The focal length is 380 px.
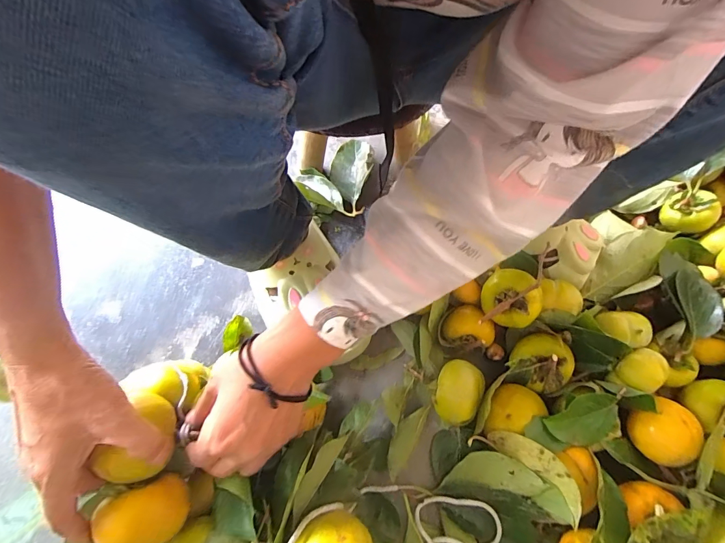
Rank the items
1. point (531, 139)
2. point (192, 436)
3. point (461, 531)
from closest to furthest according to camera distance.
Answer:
1. point (531, 139)
2. point (192, 436)
3. point (461, 531)

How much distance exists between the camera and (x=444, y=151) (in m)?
0.257

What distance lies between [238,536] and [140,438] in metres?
0.120

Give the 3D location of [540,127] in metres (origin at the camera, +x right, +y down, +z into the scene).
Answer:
(0.102, -0.082, 0.219)

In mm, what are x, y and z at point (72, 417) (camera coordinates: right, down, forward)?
(-192, 98, 255)

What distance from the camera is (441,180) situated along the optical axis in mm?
241

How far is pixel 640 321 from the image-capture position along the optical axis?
44.6cm

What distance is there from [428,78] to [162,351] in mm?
438

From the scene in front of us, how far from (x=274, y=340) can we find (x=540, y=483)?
1.003 ft

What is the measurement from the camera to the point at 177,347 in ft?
1.601

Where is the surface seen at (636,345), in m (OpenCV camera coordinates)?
(0.315, 0.086, 0.435)

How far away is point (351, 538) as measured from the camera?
29.3cm

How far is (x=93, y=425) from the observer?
258 mm

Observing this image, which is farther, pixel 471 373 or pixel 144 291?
pixel 144 291

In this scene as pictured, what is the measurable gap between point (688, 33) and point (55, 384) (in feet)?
1.292

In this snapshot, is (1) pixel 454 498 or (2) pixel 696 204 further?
(2) pixel 696 204

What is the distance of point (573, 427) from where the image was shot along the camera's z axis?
0.395 metres

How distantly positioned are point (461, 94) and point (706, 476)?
43.4 centimetres

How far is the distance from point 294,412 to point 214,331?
24.2 centimetres

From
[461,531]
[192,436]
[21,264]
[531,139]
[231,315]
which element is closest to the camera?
[531,139]

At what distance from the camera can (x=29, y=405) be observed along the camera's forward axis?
0.826ft

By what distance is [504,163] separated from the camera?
0.227 metres

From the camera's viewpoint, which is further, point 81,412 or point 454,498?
point 454,498
